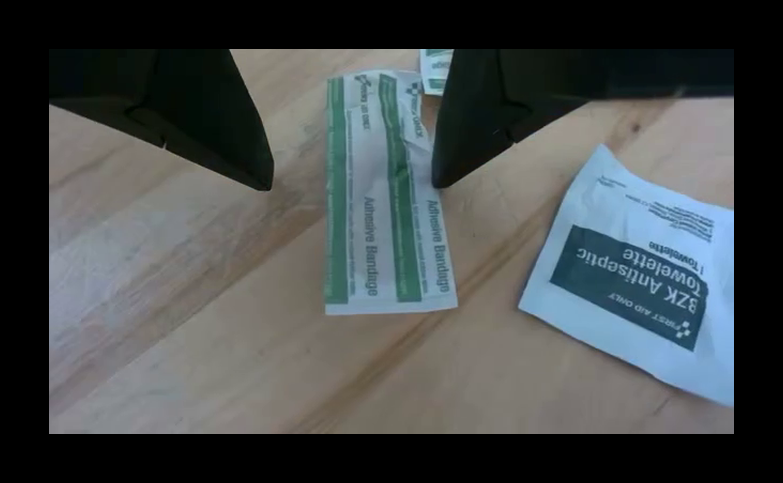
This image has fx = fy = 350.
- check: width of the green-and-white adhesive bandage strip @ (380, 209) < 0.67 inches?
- Nope.
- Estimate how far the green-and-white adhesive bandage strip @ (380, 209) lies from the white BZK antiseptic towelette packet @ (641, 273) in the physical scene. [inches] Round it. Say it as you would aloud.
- Three inches.
